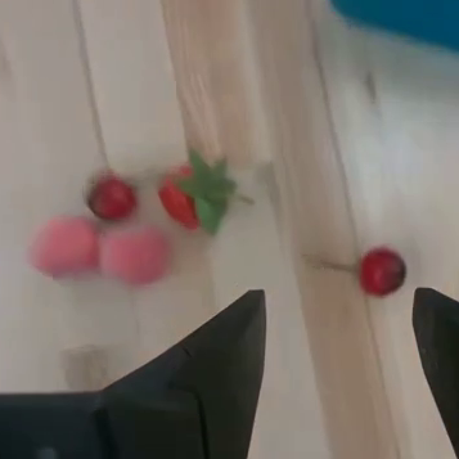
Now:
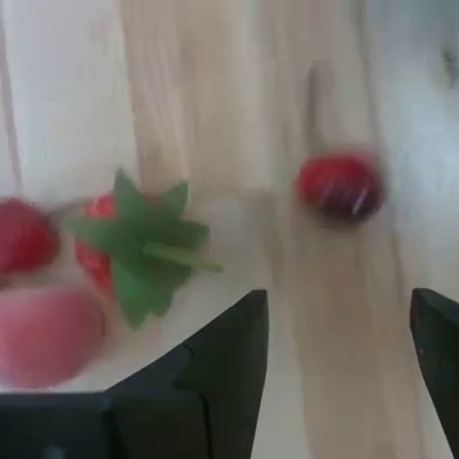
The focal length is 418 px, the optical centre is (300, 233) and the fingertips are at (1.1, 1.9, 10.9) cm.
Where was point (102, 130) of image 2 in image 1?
[161, 121]
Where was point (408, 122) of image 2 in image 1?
[349, 121]
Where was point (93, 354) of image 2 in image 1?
[168, 267]
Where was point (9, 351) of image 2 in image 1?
[127, 263]
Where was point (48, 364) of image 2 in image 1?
[149, 270]
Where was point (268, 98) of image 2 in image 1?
[265, 102]
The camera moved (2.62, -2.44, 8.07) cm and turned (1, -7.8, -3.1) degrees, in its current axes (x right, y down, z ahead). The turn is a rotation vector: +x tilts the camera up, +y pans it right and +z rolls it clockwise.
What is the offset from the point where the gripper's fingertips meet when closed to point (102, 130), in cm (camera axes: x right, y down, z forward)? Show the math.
In image 1: (161, 121)
Lens distortion: small
With the camera's turn undone = (161, 121) rotated by (-1, 7.8, 3.1) degrees = (228, 127)
Shift in x = 228 - 102 = 126 px
Pixels from centre = 228 - 300 = -72 px
Depth = (focal length * move right - pixels from centre * move ahead) / shift = (418 * 2.62 - (-72) * 8.07) / 126 = (1095.16 - (-581.04)) / 126 = 1676.2 / 126 = 13.3 cm
Right of the camera = (x - centre x) * depth / focal length = (102 - 300) * 13.3 / 418 = -6.3 cm
Down from the camera = (y - centre y) * depth / focal length = (130 - 233) * 13.3 / 418 = -3.3 cm
From the fingertips = (right, down, depth) - fingertips = (-6.3, -3.3, 13.3) - (1.1, 1.9, 10.9) = (-7.4, -5.2, 2.4) cm
Is that point where the fingertips would close? no
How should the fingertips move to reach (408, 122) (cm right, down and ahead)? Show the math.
In image 1: (349, 121)
Lens distortion: too large to triangulate
Estimated depth: about 12.6 cm
Right of the camera = (x - centre x) * depth / focal length = (408 - 300) * 12.6 / 418 = 3.3 cm
Down from the camera = (y - centre y) * depth / focal length = (122 - 233) * 12.6 / 418 = -3.3 cm
From the fingertips = (right, down, depth) - fingertips = (3.3, -3.3, 12.6) - (1.1, 1.9, 10.9) = (2.2, -5.2, 1.7) cm
Is that point where the fingertips would close? no
